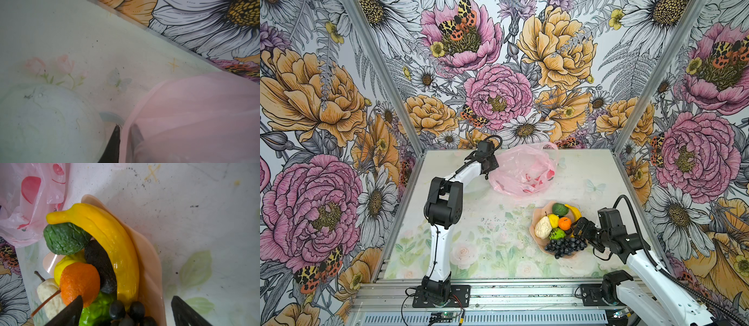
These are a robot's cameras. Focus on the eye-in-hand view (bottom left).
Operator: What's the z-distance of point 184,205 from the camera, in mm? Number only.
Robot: 119
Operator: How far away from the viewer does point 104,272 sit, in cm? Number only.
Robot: 12.4
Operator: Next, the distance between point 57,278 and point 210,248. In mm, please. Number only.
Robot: 221
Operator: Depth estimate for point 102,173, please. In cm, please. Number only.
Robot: 17.9
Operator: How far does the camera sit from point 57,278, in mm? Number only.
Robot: 147
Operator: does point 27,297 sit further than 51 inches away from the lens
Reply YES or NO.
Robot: NO
